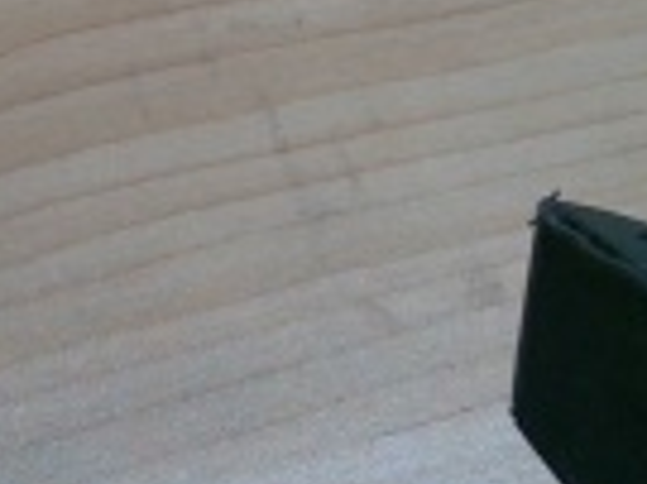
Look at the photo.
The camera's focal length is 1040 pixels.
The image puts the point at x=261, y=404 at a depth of 6 inches.
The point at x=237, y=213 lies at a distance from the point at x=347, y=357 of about 1 inch.
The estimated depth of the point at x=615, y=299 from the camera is 4 inches.
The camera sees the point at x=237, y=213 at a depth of 6 inches.
